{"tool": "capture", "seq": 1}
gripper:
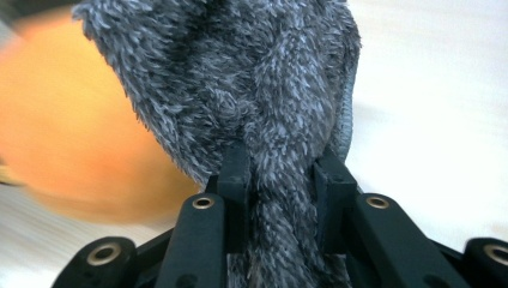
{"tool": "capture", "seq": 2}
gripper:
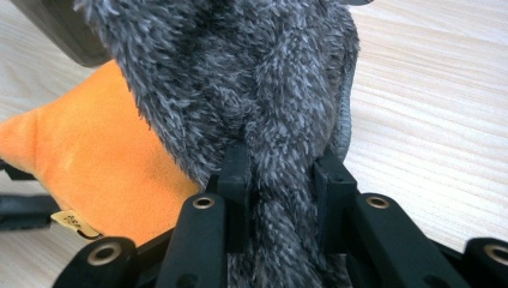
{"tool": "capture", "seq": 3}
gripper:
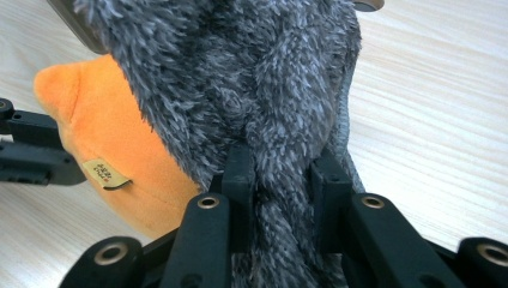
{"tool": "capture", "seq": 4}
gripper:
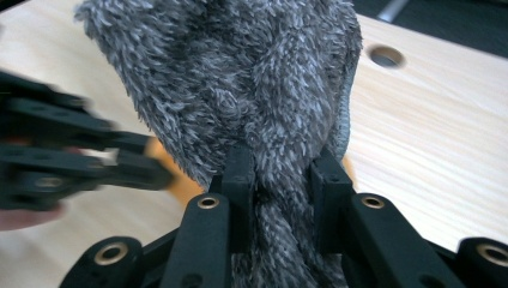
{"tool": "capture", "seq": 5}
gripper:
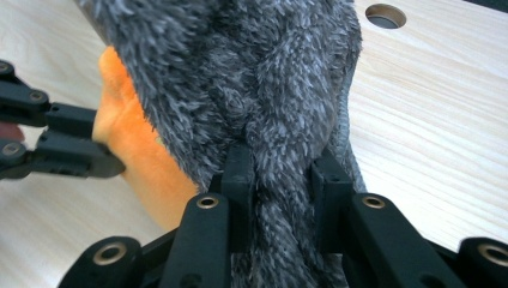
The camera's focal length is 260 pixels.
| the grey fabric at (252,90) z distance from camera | 99 mm |
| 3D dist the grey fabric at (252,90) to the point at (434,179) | 199 mm |
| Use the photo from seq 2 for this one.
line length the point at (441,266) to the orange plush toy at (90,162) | 155 mm |
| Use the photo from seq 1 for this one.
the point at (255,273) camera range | 80 mm |
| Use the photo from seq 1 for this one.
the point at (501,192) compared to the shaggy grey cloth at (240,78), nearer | the shaggy grey cloth at (240,78) |
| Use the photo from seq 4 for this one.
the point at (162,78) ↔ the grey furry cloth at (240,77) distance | 29 mm |
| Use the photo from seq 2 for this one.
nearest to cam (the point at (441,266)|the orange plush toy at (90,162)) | the point at (441,266) |
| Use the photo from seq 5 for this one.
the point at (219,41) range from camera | 94 mm |
